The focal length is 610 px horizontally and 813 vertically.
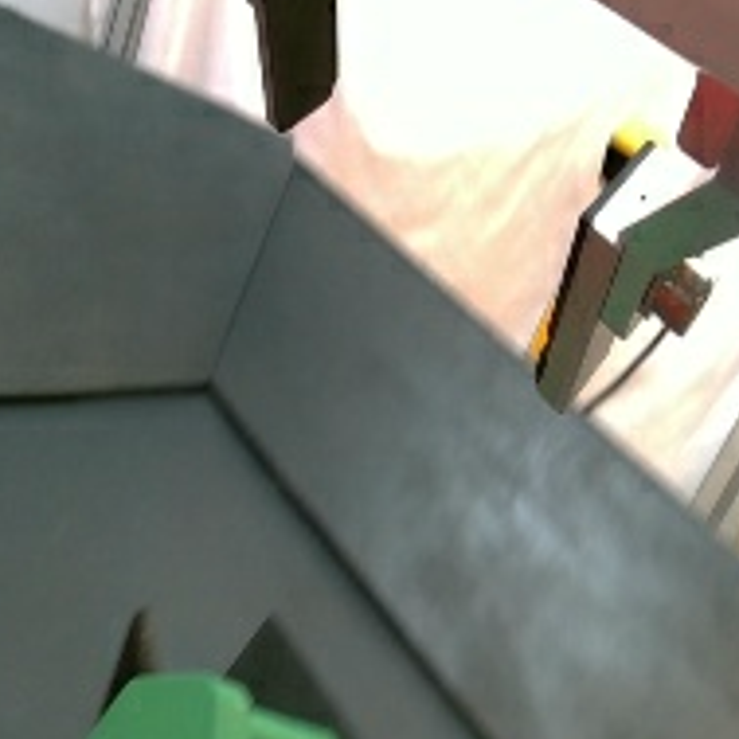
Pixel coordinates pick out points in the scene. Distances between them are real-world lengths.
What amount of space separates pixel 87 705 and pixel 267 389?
266 millimetres

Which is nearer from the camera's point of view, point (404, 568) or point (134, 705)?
point (134, 705)

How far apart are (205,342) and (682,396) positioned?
0.428 m

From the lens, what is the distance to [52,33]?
1.464ft

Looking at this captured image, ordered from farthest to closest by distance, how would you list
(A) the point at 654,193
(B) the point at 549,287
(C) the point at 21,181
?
(B) the point at 549,287
(C) the point at 21,181
(A) the point at 654,193

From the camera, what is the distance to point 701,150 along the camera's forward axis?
9.2cm

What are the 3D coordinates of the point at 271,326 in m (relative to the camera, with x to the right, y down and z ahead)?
(-0.089, -0.030, 0.562)

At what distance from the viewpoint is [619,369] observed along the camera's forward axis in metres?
0.579

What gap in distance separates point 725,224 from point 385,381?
1.444 ft

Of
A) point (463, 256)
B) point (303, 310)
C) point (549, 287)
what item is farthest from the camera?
point (463, 256)

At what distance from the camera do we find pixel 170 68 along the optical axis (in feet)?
2.972

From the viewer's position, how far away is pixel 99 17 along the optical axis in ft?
3.100

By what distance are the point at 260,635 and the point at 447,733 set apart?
14.6 centimetres

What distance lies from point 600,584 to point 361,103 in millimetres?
470

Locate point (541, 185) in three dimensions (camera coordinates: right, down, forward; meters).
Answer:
(0.173, -0.139, 0.608)

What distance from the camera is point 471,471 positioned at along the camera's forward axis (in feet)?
1.593

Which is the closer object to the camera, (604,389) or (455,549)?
(455,549)

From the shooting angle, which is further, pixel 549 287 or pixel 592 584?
pixel 549 287

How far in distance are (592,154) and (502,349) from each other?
18.1cm

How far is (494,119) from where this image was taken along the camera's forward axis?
2.063 ft

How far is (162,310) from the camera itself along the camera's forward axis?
50.4 centimetres

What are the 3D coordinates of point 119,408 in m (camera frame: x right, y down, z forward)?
(-0.189, 0.022, 0.465)

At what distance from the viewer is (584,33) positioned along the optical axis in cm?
58.4
